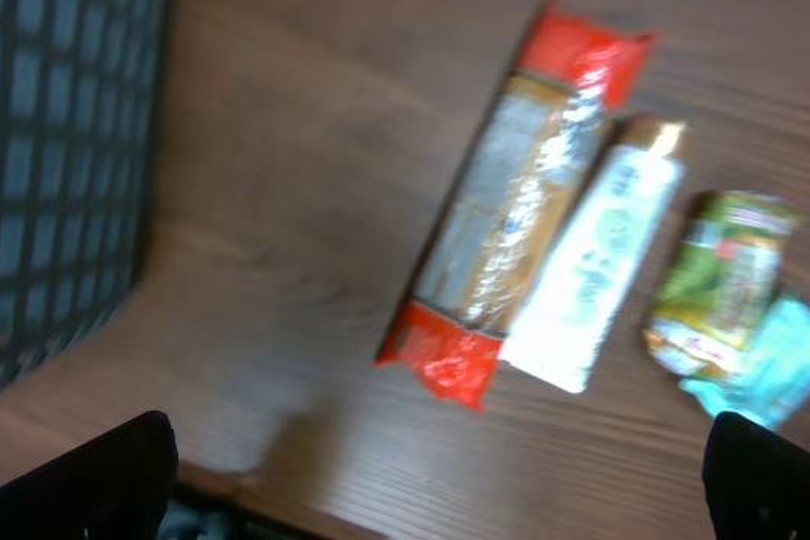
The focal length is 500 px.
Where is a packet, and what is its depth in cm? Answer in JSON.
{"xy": [713, 296], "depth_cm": 36.8}
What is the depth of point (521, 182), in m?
0.352
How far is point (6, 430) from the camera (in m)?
0.403
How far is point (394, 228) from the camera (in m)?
0.393
